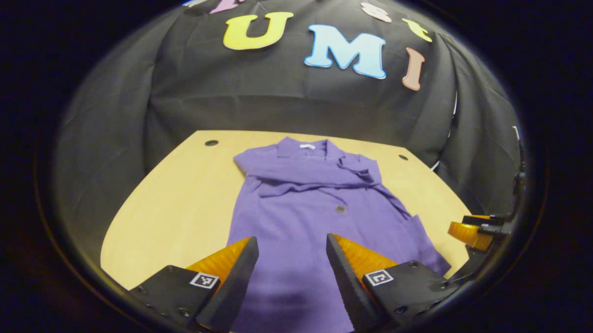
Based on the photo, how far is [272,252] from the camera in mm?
220

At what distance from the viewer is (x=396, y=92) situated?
627 mm

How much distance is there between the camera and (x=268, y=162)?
0.420 metres

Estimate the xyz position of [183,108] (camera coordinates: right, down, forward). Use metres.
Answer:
(-0.647, -0.393, 0.679)

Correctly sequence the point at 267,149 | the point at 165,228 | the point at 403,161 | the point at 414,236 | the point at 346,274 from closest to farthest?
the point at 346,274, the point at 165,228, the point at 414,236, the point at 267,149, the point at 403,161

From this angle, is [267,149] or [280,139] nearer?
[267,149]

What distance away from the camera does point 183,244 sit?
0.197 meters

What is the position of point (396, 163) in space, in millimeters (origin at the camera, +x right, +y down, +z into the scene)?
(440, -20, 592)

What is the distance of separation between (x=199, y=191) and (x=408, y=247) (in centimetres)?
49.9

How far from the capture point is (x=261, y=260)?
20.3 centimetres

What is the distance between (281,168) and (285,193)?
7.2 centimetres

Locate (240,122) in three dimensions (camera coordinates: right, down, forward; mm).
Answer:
(-286, -258, 740)

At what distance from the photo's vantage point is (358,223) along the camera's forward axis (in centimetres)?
28.8

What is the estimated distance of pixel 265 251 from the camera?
0.722 ft

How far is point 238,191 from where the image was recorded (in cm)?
34.8

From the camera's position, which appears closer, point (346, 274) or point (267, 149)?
point (346, 274)

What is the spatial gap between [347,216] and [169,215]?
1.269 feet

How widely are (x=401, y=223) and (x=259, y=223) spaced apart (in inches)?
12.43

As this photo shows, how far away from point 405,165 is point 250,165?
63.9cm

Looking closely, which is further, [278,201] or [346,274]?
[278,201]

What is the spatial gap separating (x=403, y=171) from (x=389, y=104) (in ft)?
1.378

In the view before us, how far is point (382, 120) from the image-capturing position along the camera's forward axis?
0.725m

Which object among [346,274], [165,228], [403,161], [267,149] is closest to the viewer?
[346,274]
